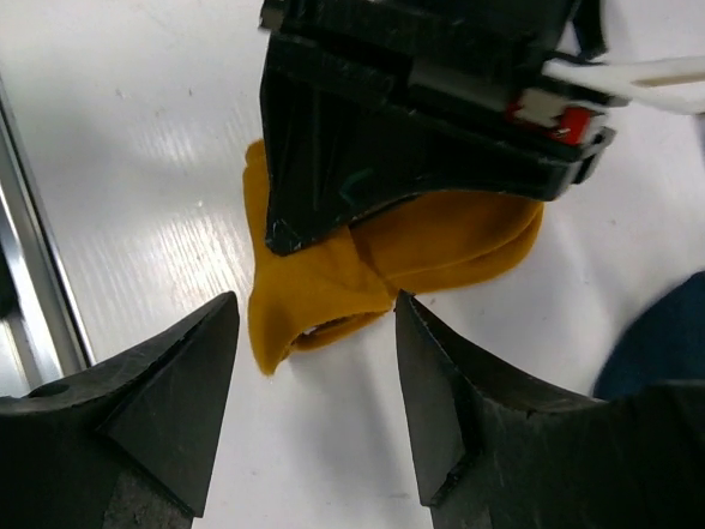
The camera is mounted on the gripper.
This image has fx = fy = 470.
Question: The dark navy sock located at (661, 348) - right of the hand or not?
Answer: yes

Question: Distance the end effector must still advance to draw level with the dark navy sock located at (661, 348)?
Answer: 2.4cm from the fingertips.

